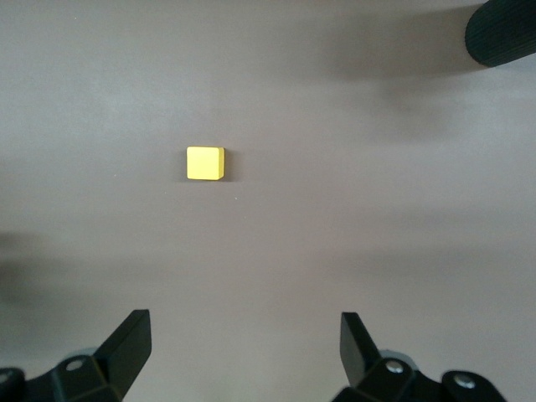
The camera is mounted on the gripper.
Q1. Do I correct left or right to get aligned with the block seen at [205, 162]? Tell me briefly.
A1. It's left for the block seen at [205, 162].

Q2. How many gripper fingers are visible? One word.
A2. Two

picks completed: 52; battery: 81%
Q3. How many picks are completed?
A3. 52 picks have been completed.

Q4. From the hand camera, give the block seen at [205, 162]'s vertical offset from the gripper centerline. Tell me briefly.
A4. That's 8.1 cm up, gripper frame.

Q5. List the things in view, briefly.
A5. Yellow block, dark ribbed object, black gripper fingers

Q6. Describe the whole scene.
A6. A small yellow block sits on a plain grey surface, with soft shadows around it. A dark, ribbed, rounded object pokes in at the top right corner. Two black gripper fingers reach in from the bottom edge.

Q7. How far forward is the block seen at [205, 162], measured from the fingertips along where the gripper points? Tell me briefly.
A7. 34.5 cm or so.

